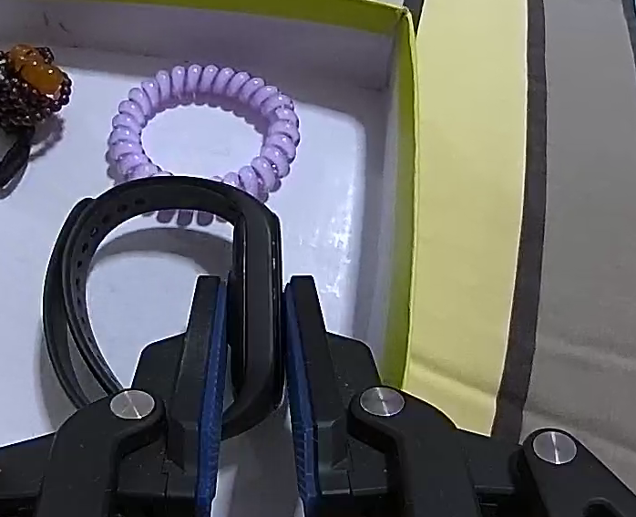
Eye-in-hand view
Q: From the camera, how far is the point at (589,160)?
A) 0.17 meters
B) 0.50 meters
C) 0.30 meters
A: A
Q: Next, the distance between the point at (610,235) and the point at (375,130).
A) 0.05 meters
B) 0.03 meters
C) 0.15 meters
D) 0.08 meters
A: D
Q: Can you tell how far the point at (604,262) is from the camera?
A) 0.16 meters
B) 0.33 meters
A: A
Q: Any idea how far the point at (589,160) is from the point at (178,34)?
A) 0.14 meters
B) 0.28 meters
A: A
Q: How far back from the lens is the point at (610,235)?
A) 0.11 meters
B) 0.16 meters
C) 0.07 meters
A: B
Q: The point at (622,142) is how far from the point at (604,262)?
A) 0.02 meters
B) 0.04 meters
C) 0.03 meters
D) 0.05 meters
A: D
Q: What's the distance to the point at (375,130) from the camera position?
A) 0.08 meters
B) 0.17 meters
C) 0.32 meters
D) 0.62 meters
A: B
Q: How far does the point at (446,313) lie from the point of view of this shot?
A) 0.60 meters
B) 0.30 meters
C) 0.15 meters
A: C
